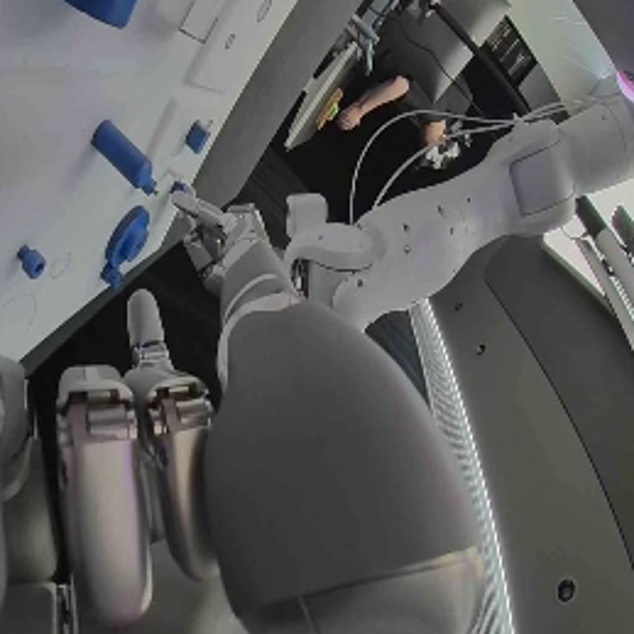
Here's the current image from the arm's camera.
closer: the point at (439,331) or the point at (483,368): The point at (483,368).
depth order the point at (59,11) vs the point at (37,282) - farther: The point at (37,282).
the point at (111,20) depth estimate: 9.0 centimetres.
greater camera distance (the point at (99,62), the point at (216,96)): The point at (216,96).
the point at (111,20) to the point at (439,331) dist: 274.0 centimetres.
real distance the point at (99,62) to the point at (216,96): 19.3 centimetres.
